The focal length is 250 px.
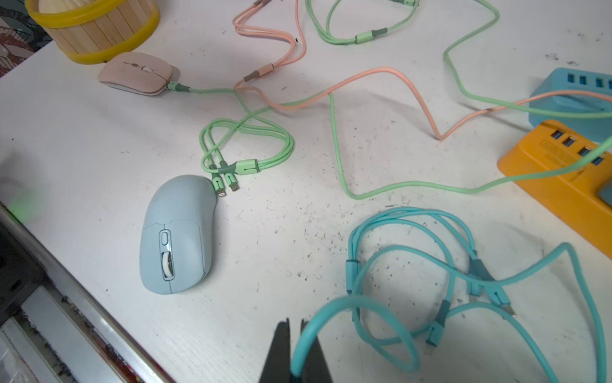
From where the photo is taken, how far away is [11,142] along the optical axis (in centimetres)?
30.8

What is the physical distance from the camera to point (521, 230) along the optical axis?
0.720ft

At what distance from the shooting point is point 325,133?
27.8 centimetres

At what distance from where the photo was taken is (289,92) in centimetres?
31.1

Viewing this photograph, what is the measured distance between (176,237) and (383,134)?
22.4 centimetres

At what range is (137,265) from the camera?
0.227 m

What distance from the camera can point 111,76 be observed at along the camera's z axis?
0.323 metres

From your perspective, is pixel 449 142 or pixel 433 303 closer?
pixel 433 303

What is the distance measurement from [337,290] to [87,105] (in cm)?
39.7

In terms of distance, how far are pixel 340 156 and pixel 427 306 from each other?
147mm

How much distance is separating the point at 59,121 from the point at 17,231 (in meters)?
0.147

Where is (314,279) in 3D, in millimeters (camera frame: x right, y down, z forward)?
(7, 70, 212)

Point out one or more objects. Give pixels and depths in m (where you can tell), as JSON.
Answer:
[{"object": "pale blue wireless mouse", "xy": [176, 235], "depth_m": 0.202}, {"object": "teal cable", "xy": [402, 249]}]

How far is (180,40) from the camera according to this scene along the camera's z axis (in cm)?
37.9

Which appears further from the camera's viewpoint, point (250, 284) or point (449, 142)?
point (449, 142)

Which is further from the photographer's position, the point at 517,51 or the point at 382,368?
the point at 517,51

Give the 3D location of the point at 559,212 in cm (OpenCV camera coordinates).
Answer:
(21.2, 1.6, 21.8)

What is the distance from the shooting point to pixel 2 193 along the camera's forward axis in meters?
0.274
